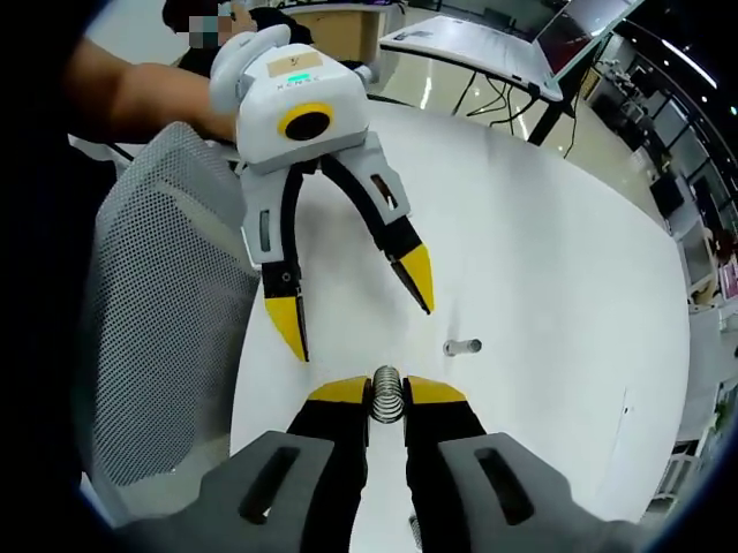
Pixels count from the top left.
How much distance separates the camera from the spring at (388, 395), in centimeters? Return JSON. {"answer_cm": 10.6}
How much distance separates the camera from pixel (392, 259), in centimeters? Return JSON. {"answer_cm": 16.1}
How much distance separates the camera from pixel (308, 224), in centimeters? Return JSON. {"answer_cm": 26.9}
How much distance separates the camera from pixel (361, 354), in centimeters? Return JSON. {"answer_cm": 22.5}
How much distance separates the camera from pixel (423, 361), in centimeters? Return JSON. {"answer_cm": 22.5}
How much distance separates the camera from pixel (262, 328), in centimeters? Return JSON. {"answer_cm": 22.6}
